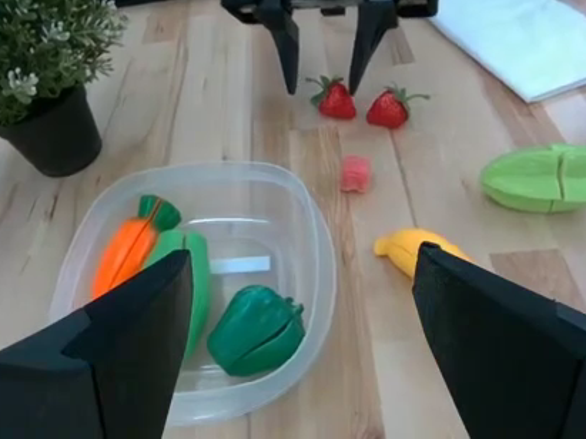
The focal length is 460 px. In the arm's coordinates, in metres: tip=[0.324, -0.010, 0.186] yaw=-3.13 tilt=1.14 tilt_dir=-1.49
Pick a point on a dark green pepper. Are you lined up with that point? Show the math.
Dark green pepper: pixel (257, 334)
Spot straight below the gripper: below the picture
Offset right in the picture ≈ -0.030 m
Offset up in the picture ≈ 0.059 m
Picture right, in the arm's axes = (cos(yaw), sin(yaw)) = (cos(-3.13), sin(-3.13)) = (-1.000, -0.012)
Picture up, in the arm's axes = (-sin(yaw), cos(yaw)) = (0.012, -1.000)
Move = offset right × picture right + offset up × picture up = -0.030 × (-1.000, -0.012) + 0.059 × (0.012, -1.000) = (0.031, -0.059) m
Target = tip + move = (0.324, -0.010) + (0.031, -0.059) = (0.355, -0.069) m
Length of the move = √(0.031² + (-0.059)²) = 0.067 m
Lined up (within 0.02 m)? 0.067 ≥ 0.02, so no
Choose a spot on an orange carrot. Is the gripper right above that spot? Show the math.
Orange carrot: pixel (133, 240)
Spot straight below the gripper: below the picture
Offset right in the picture ≈ -0.115 m
Offset up in the picture ≈ 0.132 m
Picture right, in the arm's axes = (cos(yaw), sin(yaw)) = (cos(-3.13), sin(-3.13)) = (-1.000, -0.012)
Picture up, in the arm's axes = (-sin(yaw), cos(yaw)) = (0.012, -1.000)
Move = offset right × picture right + offset up × picture up = -0.115 × (-1.000, -0.012) + 0.132 × (0.012, -1.000) = (0.117, -0.131) m
Target = tip + move = (0.324, -0.010) + (0.117, -0.131) = (0.441, -0.141) m
Length of the move = √(0.117² + (-0.131)²) = 0.176 m
Lined up (within 0.02 m)? 0.176 ≥ 0.02, so no
